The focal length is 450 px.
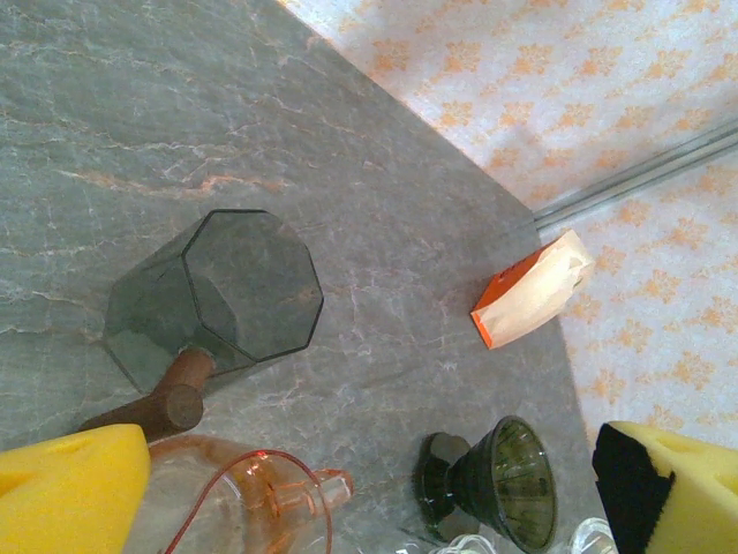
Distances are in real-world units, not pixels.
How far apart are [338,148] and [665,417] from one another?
2.080ft

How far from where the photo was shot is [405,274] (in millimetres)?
499

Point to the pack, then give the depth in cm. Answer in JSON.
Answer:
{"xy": [533, 289], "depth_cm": 54.9}

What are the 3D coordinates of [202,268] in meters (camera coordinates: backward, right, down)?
(-0.209, -0.074, -0.005)

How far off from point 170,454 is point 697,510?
262 millimetres

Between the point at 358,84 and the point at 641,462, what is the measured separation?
564 mm

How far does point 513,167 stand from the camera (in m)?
0.792

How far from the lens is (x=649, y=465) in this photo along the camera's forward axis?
0.249 feet

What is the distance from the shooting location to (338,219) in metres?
0.447

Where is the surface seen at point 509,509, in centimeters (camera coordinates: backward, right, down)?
(-40.1, 13.0, 20.6)

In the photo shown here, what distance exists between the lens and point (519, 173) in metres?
0.806

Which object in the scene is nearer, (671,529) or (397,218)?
(671,529)

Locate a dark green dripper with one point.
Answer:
(498,485)

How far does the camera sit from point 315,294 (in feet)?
0.834

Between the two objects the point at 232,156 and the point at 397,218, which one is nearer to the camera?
the point at 232,156

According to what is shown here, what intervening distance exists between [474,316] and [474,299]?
0.107ft

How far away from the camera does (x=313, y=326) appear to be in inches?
9.68

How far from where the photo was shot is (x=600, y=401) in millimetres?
759
